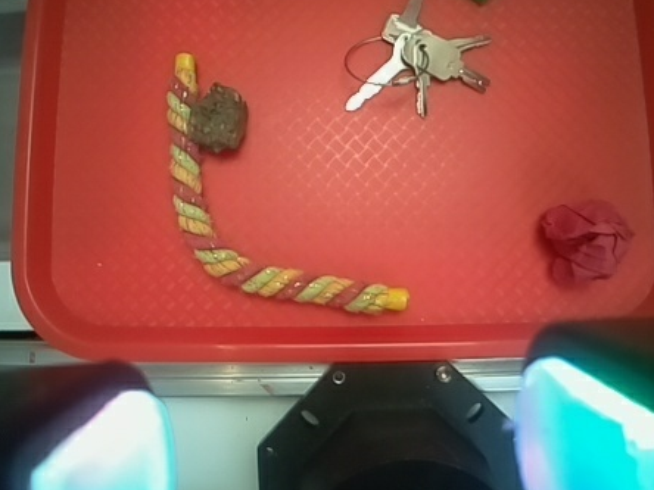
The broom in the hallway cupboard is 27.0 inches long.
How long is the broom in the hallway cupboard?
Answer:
The broom is 27.0 inches long.
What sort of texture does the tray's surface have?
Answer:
A fine crosshatched, woven-looking texture
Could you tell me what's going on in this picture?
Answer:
A red tray holds a bunch of keys, a twisted multicoloured rope-like stick, a rough brown lump and a crumpled reddish-pink piece, seen from above with parts of a gripper at the bottom edge.
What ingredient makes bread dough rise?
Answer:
Yeast
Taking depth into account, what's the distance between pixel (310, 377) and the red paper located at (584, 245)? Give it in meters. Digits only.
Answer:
0.171
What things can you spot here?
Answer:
Keys, twisted colourful stick, brown lump, crumpled reddish-pink piece, red tray
